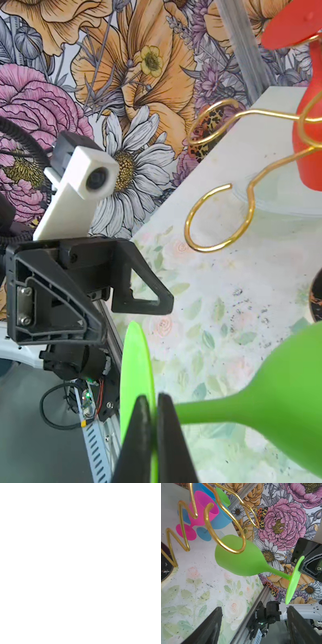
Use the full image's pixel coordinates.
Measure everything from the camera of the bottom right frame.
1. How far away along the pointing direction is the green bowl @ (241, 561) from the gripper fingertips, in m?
0.10 m.
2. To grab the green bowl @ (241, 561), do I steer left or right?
I'm going with left.
